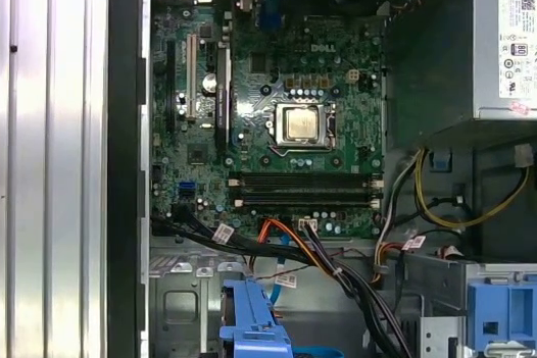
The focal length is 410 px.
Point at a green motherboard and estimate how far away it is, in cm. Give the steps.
Pixel: (296, 157)
Opposite edges: (263, 218), (269, 29)
Apparent size = √((269 − 263)² + (218 − 29)²) = 189 px
True size ≈ 20.2 cm
Depth = focal length × true size / apparent size = 410 × 20.2 / 189 = 43.8 cm
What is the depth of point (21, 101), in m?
0.44
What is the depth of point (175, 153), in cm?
42.5
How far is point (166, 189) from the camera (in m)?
0.42
